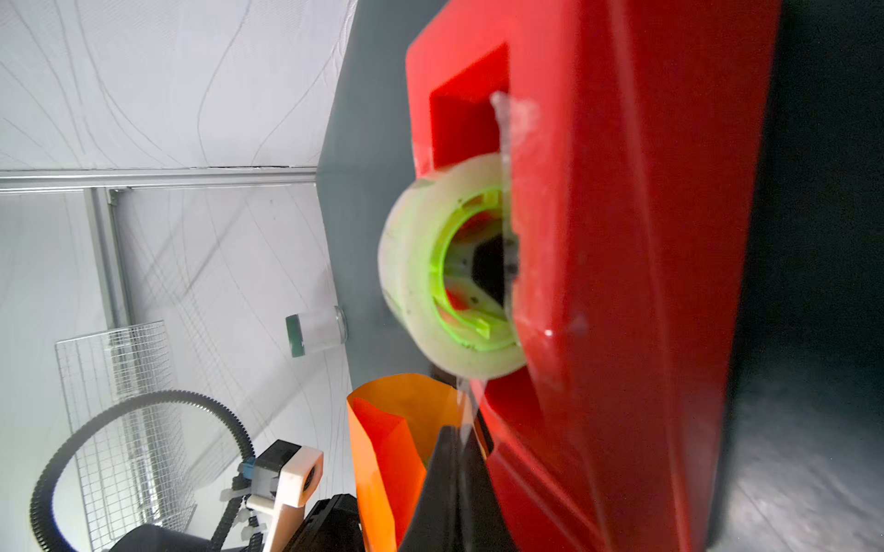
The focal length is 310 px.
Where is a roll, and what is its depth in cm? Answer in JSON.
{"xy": [411, 267], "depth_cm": 6.2}
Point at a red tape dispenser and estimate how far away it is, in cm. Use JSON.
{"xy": [646, 239], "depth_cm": 5.6}
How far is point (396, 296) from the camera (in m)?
0.065
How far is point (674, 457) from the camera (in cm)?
7.5
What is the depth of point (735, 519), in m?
0.092
